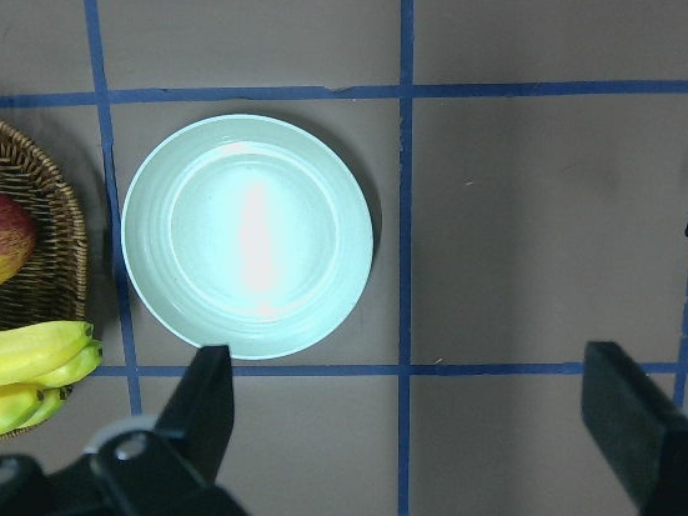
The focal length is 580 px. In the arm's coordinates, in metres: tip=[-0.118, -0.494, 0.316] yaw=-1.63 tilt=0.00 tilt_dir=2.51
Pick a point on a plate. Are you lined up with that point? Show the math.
Plate: at (247, 235)
Spot straight below the gripper: (387, 181)
Gap right in the picture ≈ -0.114 m
Gap up in the picture ≈ -0.042 m
Picture right, in the arm's axes = (cos(yaw), sin(yaw)) = (cos(-1.63), sin(-1.63)) = (-0.059, -0.998)
Picture up, in the arm's axes = (-sin(yaw), cos(yaw)) = (0.998, -0.059)
Move = gap right × picture right + gap up × picture up = -0.114 × (-0.059, -0.998) + (-0.042) × (0.998, -0.059) = (-0.035, 0.116) m
Target = tip + move = (-0.118, -0.494) + (-0.035, 0.116) = (-0.153, -0.378) m
Distance to move = √((-0.035)² + 0.116²) = 0.121 m
Lined up (within 0.02 m)? 0.121 ≥ 0.02, so no
